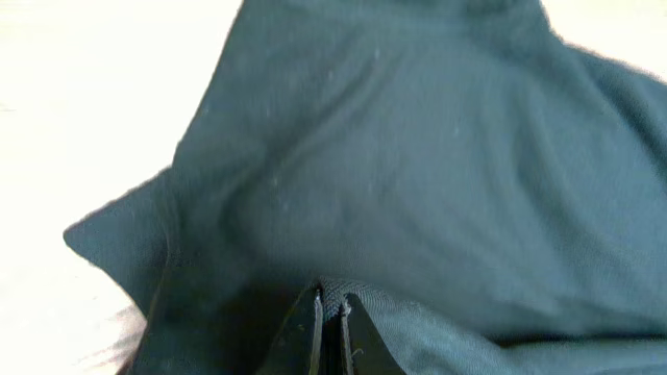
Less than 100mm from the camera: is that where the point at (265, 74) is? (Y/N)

N

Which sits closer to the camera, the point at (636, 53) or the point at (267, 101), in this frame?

The point at (267, 101).

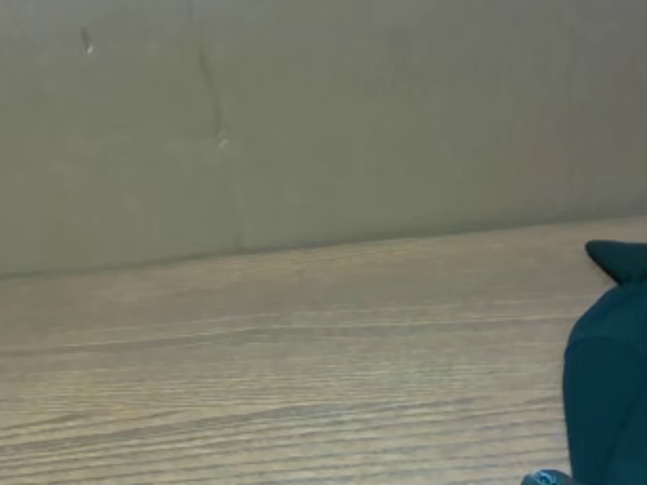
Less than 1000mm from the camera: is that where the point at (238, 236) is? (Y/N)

Y

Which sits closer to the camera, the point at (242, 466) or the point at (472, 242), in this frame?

The point at (242, 466).

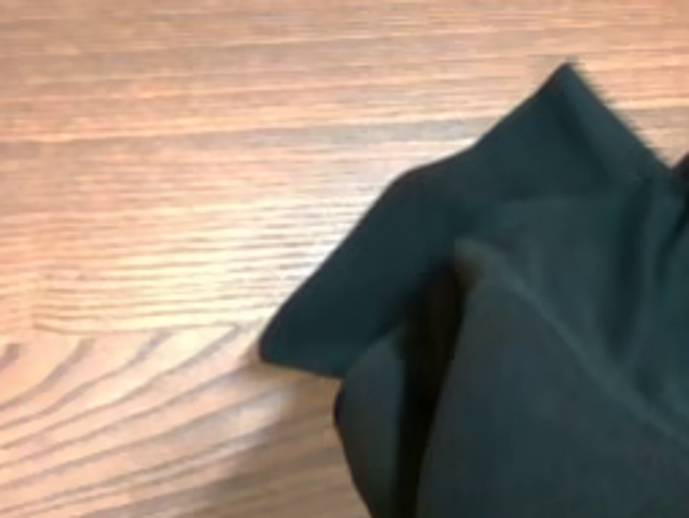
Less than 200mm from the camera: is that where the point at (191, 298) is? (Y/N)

N

